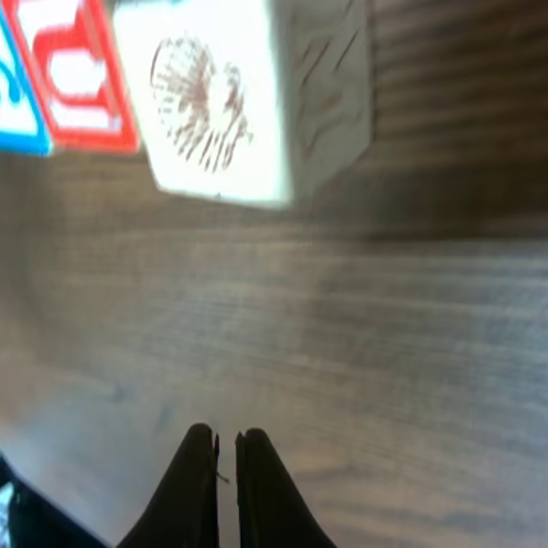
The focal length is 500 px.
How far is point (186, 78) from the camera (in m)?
0.073
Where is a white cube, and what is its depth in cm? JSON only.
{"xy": [247, 69], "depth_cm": 6.7}
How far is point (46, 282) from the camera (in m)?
0.233
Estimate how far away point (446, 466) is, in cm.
12.6
